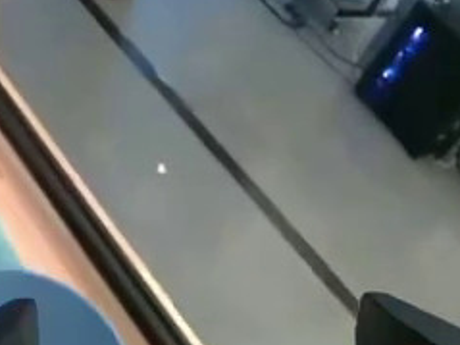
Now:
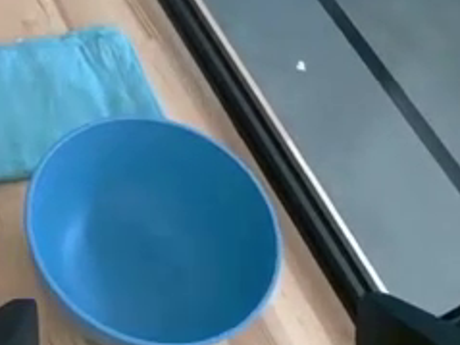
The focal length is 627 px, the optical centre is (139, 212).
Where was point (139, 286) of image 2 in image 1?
out of view
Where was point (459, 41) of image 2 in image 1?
[299, 138]
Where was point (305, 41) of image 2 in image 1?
[163, 146]
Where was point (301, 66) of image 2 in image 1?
[161, 168]
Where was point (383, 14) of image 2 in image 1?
[231, 118]
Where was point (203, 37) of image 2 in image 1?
[50, 173]
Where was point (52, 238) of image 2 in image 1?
out of view
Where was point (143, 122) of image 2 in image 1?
out of view
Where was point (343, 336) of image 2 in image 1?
out of view
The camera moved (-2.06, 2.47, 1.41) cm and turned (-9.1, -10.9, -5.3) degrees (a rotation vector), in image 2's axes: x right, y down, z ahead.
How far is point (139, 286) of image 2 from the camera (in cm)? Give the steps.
Match in image 1: out of view, so can't triangulate
Estimated depth ≈ 39.9 cm
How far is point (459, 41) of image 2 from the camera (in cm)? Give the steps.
Match in image 1: (299, 138)
Lens distortion: small
Without the rotation = (299, 138) rotated by (9.1, 10.9, 5.3) degrees = (454, 48)
Parallax in y = 48 - 41 = 7 px, too small to triangulate
Estimated depth ≈ 224.8 cm
